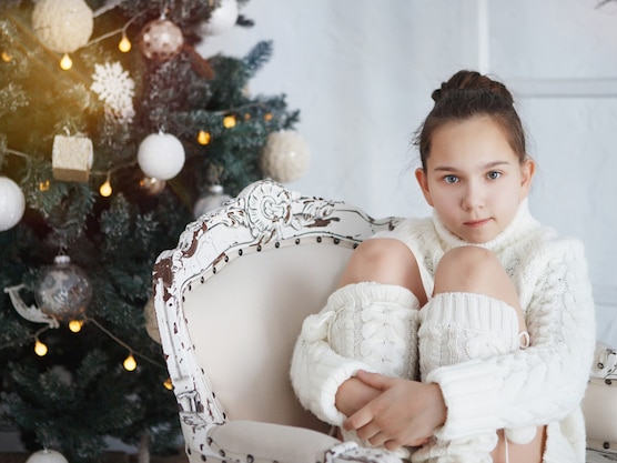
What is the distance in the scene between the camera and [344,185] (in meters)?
3.24

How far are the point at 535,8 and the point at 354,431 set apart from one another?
195 centimetres

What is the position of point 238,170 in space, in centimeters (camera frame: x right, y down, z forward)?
(-18, -15, 238)

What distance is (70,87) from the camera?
223cm

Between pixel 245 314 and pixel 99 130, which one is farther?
pixel 99 130

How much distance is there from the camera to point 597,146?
2.91 metres

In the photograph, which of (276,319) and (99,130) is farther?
(99,130)

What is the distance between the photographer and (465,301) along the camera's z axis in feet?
4.67

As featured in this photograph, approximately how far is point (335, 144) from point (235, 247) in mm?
1556

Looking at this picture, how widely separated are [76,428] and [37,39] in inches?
39.5

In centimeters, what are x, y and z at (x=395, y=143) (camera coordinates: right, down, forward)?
(30, -30, 324)

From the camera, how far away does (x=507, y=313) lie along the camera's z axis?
1432 millimetres

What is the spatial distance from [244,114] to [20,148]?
1.85 ft

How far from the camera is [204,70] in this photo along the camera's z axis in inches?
92.2

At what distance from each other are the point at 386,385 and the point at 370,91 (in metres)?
1.93

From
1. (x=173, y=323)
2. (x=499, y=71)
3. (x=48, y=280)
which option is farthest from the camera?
(x=499, y=71)

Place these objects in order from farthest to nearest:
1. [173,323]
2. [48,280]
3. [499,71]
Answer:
[499,71] > [48,280] > [173,323]

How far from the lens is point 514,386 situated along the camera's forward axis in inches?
54.5

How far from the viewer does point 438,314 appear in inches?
56.7

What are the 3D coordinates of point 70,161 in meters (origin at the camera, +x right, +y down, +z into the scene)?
(-0.54, -0.16, 2.18)

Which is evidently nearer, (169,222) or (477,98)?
(477,98)

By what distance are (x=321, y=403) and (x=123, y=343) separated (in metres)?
1.09

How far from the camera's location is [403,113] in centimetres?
322
